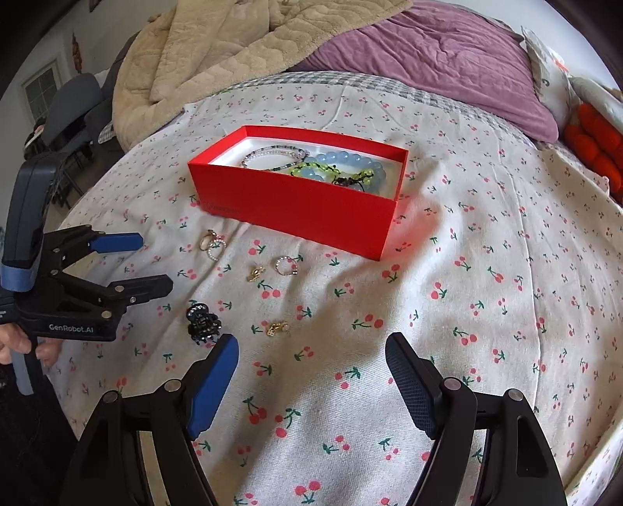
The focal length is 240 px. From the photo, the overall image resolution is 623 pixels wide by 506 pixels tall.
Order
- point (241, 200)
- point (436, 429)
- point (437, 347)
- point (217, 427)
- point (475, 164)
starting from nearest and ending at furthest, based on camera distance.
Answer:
point (436, 429)
point (217, 427)
point (437, 347)
point (241, 200)
point (475, 164)

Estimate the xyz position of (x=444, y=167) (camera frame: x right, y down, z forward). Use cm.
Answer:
(15.5, -12.5, 23.1)

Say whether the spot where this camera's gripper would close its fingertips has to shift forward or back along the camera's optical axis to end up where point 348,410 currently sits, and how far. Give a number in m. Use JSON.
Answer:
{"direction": "back", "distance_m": 0.019}

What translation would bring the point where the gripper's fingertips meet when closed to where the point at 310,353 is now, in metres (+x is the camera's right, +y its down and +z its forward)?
(-0.002, 0.011, 0.009)

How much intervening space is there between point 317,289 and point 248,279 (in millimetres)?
52

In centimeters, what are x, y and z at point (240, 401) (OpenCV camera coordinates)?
(-4.3, 7.7, 12.6)

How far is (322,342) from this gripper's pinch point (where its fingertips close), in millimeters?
15

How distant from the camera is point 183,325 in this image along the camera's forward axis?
0.152 m

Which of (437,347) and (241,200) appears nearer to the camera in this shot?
(437,347)

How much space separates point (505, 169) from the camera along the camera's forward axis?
239 millimetres

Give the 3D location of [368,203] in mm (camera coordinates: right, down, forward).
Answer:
(35, -44, 143)

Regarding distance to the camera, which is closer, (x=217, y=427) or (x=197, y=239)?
(x=217, y=427)

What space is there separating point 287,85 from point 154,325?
46.0 cm

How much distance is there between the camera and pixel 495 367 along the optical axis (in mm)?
118

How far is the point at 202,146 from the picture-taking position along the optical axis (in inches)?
11.93

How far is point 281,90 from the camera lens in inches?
14.13

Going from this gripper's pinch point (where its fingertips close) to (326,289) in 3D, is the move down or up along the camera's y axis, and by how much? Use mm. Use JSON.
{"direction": "up", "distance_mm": 25}

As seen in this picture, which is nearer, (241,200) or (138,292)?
(138,292)

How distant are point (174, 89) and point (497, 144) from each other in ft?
2.681

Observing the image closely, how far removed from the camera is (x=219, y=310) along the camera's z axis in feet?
0.537

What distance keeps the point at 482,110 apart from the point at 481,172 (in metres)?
0.350

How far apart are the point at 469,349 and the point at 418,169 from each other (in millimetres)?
207

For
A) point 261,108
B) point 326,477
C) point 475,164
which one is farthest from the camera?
point 261,108

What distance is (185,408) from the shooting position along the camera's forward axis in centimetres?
6.2

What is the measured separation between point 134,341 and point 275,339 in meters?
0.113

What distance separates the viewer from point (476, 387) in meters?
0.113

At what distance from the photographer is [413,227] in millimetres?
192
